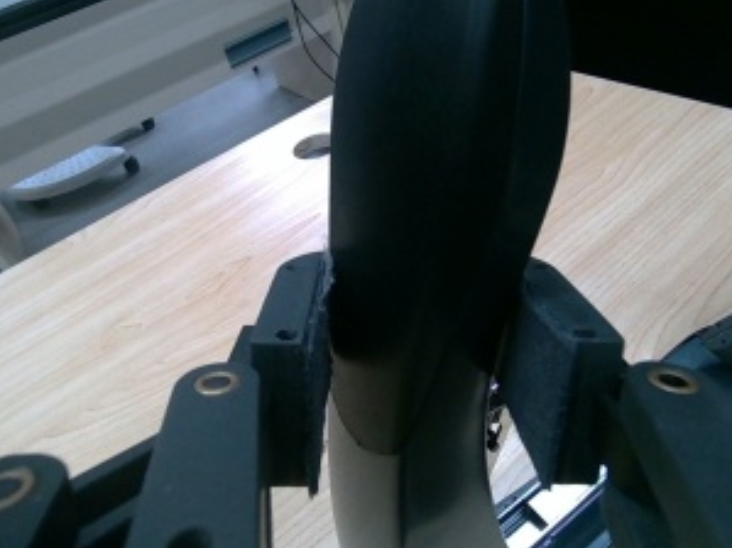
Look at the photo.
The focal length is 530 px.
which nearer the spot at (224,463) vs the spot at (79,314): the spot at (224,463)
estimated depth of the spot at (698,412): 0.06 m
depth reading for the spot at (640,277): 0.34 m
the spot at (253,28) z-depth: 1.54 m
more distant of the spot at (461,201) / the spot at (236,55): the spot at (236,55)
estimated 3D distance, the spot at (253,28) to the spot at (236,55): 0.09 m
